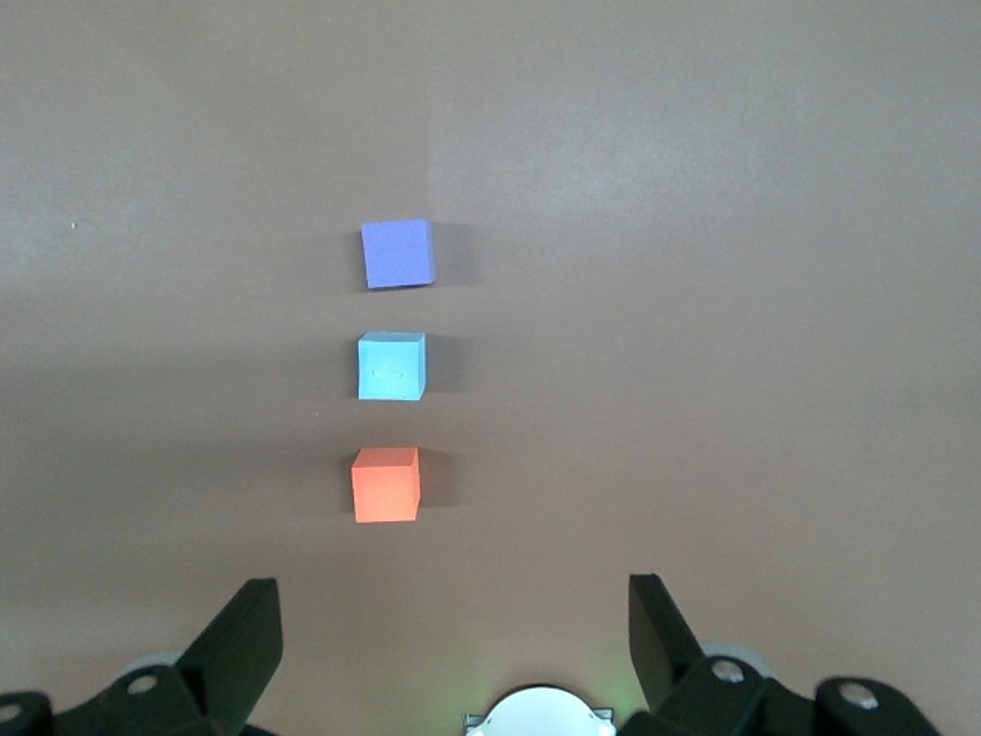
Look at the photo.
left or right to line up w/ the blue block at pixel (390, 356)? Left
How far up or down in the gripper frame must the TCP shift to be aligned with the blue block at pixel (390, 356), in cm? Up: 2.5 centimetres
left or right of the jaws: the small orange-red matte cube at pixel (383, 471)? Left
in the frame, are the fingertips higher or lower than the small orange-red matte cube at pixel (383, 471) Lower
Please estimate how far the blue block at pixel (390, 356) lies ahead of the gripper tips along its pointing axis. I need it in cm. 41.7 centimetres
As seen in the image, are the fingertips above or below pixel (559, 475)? Below
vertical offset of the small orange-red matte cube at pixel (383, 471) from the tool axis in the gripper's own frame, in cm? Down: 9.2 centimetres
